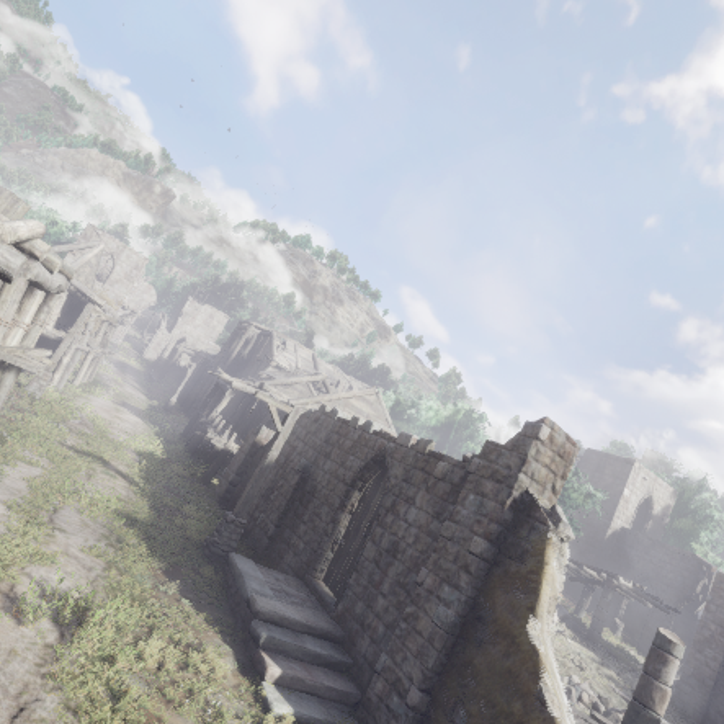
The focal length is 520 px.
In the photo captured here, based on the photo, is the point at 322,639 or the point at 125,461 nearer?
the point at 322,639

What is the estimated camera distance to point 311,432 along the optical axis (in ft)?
63.2

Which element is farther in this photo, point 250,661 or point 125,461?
point 125,461

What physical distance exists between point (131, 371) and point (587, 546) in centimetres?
4787

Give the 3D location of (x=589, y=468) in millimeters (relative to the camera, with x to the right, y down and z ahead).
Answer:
(17028, 7847, 38770)

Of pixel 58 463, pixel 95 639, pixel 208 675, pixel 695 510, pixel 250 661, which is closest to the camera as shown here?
pixel 95 639

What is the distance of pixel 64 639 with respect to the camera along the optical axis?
26.9 feet

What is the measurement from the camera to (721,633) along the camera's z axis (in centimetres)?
2271

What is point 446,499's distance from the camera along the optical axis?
1194 cm

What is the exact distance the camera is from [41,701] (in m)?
6.92

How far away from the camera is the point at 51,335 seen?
2927 centimetres

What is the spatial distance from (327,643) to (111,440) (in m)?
14.8

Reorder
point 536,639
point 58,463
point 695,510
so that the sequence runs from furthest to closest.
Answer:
point 695,510 → point 58,463 → point 536,639

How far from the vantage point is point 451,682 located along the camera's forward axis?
9.48 meters

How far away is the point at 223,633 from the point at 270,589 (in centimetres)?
191

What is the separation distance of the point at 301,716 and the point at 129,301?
2846 inches

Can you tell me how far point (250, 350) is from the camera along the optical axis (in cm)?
5405

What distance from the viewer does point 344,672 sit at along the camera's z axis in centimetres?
1160

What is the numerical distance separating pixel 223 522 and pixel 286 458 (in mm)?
4521

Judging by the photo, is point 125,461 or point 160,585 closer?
point 160,585

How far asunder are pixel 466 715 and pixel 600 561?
101 ft

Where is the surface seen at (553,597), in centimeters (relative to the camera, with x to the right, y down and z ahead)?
(343, 417, 938)

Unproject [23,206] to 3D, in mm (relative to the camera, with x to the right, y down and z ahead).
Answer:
(-10857, -5043, 17074)
